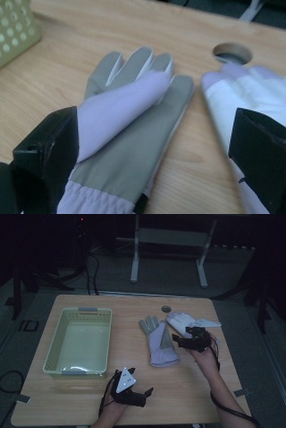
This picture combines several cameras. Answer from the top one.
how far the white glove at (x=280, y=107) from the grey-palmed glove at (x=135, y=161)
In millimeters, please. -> About 133 millimeters.
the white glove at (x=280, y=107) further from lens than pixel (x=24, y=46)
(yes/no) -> No.
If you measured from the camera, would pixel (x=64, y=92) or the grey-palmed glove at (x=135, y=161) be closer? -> The grey-palmed glove at (x=135, y=161).
